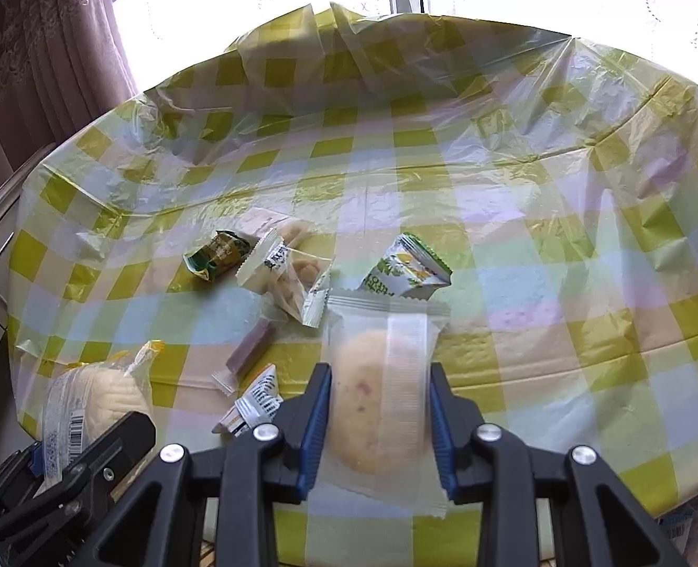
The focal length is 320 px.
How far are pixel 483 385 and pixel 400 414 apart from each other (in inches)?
3.85

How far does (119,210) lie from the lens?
401 millimetres

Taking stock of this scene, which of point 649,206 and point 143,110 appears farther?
point 143,110

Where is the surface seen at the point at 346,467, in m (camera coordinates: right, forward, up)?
(-0.002, 0.097, -0.062)

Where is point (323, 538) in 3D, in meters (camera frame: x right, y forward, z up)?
(-0.017, 0.130, -0.133)

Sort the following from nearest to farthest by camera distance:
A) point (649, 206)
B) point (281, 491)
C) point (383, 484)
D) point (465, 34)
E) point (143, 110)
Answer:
point (281, 491) → point (383, 484) → point (649, 206) → point (465, 34) → point (143, 110)

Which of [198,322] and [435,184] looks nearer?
[198,322]

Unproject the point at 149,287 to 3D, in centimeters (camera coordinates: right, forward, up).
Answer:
(-21.3, 29.4, -0.4)

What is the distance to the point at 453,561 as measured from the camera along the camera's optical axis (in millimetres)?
109

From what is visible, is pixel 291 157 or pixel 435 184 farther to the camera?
pixel 291 157

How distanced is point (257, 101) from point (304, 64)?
10.4cm

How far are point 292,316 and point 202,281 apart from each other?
0.11 metres

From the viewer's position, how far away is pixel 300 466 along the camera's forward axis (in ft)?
0.23

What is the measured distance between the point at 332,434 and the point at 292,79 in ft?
1.80

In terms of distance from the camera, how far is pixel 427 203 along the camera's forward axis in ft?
0.96

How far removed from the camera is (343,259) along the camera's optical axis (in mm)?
262

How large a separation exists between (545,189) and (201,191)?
43.3 centimetres

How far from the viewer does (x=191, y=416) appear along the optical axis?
193 millimetres

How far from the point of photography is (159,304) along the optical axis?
0.27 metres

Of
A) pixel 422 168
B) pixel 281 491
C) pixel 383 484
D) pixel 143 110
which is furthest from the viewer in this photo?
pixel 143 110

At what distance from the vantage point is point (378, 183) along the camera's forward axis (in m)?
0.33

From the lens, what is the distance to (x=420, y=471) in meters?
0.09

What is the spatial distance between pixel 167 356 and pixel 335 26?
0.52 m
